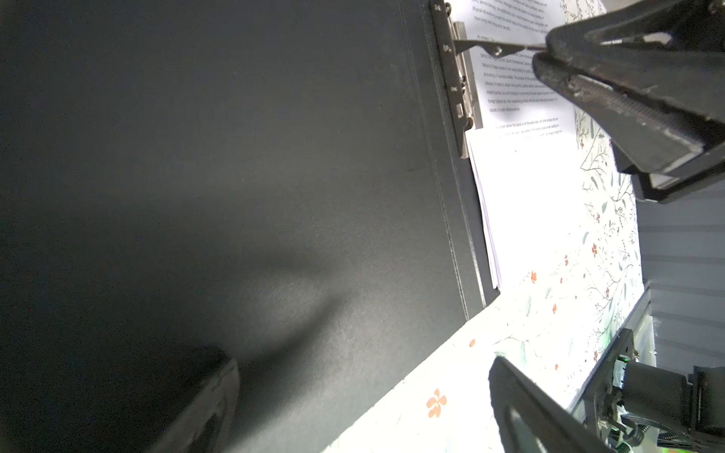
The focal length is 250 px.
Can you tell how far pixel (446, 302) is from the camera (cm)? Close to 16.7cm.
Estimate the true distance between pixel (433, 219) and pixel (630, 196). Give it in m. That's roughly 0.536m.
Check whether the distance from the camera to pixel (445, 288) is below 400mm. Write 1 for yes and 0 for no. 1
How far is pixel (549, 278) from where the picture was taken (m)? It's 0.262m away.
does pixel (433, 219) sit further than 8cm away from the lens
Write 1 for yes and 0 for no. 1
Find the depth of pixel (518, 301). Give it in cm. I'd estimate 22.5cm.
